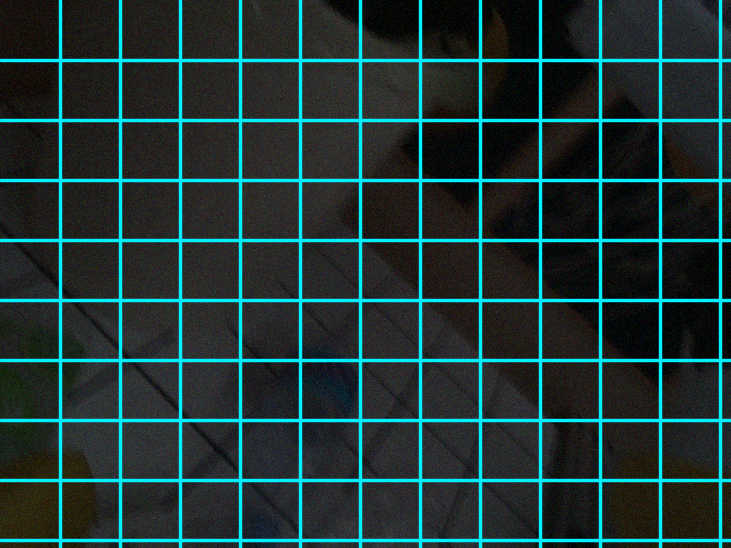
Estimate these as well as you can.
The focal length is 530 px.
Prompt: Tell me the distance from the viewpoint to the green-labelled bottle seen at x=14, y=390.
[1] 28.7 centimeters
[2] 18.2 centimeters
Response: 1

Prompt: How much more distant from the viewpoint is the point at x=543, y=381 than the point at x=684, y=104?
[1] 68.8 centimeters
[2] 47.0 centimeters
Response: 2

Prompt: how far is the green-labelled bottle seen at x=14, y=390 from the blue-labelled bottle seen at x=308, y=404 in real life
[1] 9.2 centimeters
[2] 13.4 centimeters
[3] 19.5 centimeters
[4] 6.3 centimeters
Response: 3

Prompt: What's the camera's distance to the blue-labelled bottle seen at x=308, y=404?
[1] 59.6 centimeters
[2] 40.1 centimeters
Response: 2

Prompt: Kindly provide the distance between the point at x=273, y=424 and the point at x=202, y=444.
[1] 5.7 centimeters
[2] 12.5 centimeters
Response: 1

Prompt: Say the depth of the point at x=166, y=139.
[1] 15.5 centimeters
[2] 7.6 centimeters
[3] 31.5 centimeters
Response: 3

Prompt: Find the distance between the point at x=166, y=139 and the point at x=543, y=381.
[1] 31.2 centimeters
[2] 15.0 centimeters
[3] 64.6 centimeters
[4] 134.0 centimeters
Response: 3

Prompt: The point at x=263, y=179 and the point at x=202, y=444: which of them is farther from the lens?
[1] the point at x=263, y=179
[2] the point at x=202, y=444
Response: 2

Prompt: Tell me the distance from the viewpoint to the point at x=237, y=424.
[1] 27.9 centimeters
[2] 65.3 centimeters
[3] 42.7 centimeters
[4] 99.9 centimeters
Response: 3

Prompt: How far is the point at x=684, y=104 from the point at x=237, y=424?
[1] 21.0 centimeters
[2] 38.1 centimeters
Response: 2

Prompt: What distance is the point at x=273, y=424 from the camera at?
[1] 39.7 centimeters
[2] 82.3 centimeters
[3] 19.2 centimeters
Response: 1

